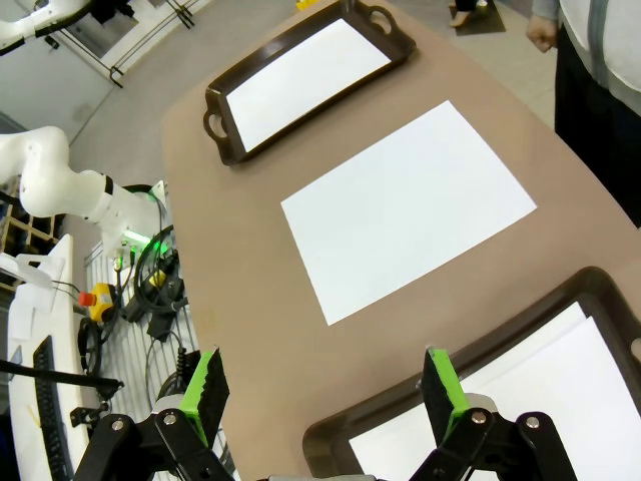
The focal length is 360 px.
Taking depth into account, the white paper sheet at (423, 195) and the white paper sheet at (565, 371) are 0.27 metres apart.
